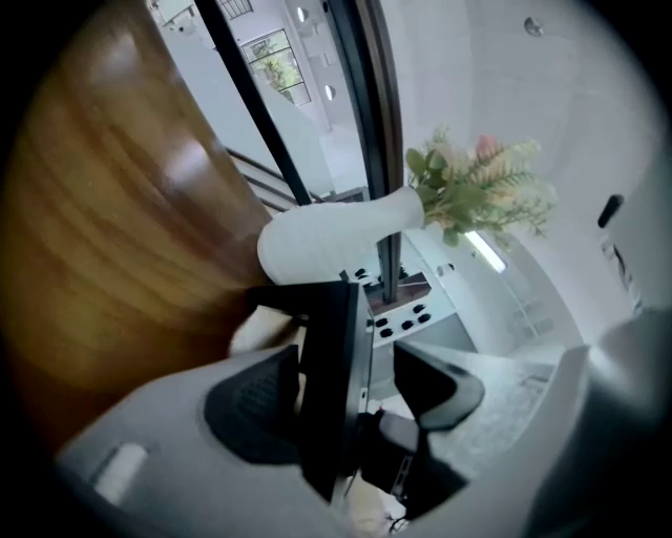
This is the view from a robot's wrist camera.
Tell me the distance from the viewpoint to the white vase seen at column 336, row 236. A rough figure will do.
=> 178 mm
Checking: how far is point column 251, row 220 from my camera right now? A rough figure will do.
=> 201 mm
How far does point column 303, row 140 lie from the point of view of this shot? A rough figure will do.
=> 1481 mm
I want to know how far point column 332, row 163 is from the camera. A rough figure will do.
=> 3329 mm
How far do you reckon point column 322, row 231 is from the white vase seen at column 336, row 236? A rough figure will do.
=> 17 mm
